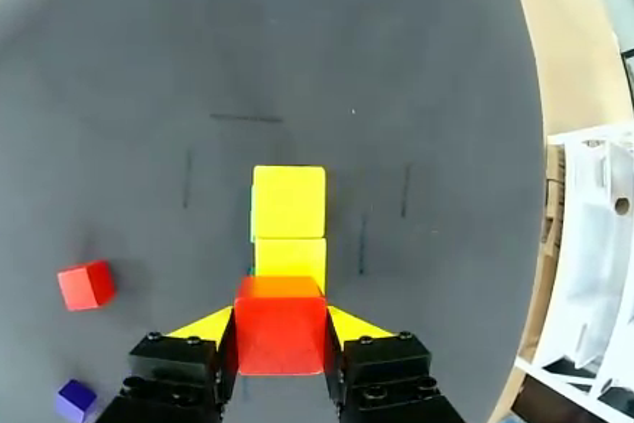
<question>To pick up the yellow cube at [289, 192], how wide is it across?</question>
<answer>1.2 inches.</answer>
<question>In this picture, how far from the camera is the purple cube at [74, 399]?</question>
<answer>6.8 inches.</answer>
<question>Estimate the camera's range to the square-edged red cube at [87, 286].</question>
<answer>6.7 inches.</answer>
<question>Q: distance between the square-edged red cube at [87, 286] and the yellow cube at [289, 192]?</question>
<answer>6.3 inches.</answer>
